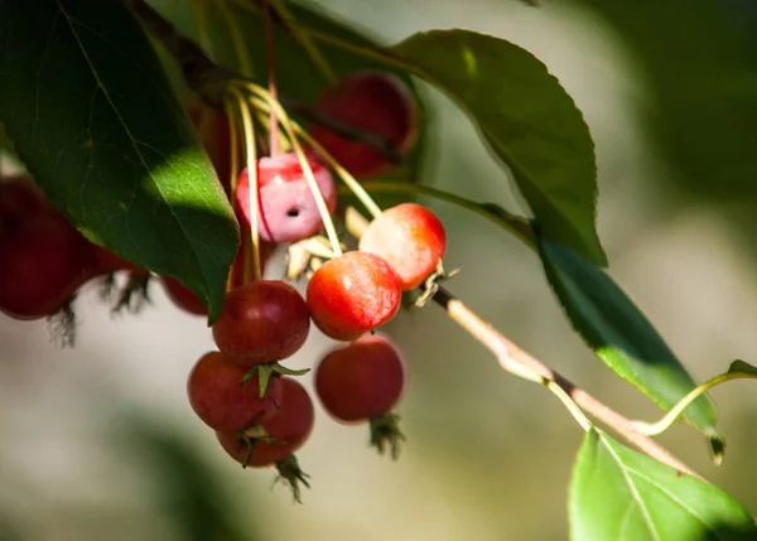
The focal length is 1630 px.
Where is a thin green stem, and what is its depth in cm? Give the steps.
Position in the image: (252, 179)
Opposite edges: (235, 88), (258, 278)
Size in the image = sqrt((258 - 235)^2 + (278 - 88)^2) = 191 px
Real size: about 2.6 cm
Distance = focal length * real size / size in the image = 1630 * 2.6 / 191 = 22.2 cm
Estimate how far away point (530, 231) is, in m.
0.258
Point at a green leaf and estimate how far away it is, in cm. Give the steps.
Position in the image: (519, 124)
Opposite edges: (443, 30), (604, 262)
Size in the image = sqrt((604 - 443)^2 + (262 - 30)^2) = 282 px
Real size: about 4.3 cm
Distance = focal length * real size / size in the image = 1630 * 4.3 / 282 = 24.9 cm
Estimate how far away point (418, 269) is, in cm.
22.1
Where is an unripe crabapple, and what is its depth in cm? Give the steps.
Position in the image: (287, 198)
Opposite edges: (239, 206), (336, 189)
Size in the image = sqrt((336 - 239)^2 + (206 - 189)^2) = 98 px
Real size: about 1.3 cm
Distance = focal length * real size / size in the image = 1630 * 1.3 / 98 = 21.6 cm
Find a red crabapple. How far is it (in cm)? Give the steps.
Position in the image: (369, 116)
Opposite edges: (340, 163), (396, 77)
Size in the image = sqrt((396 - 340)^2 + (163 - 77)^2) = 103 px
Real size: about 1.7 cm
Distance = focal length * real size / size in the image = 1630 * 1.7 / 103 = 26.9 cm
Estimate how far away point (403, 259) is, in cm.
22.0
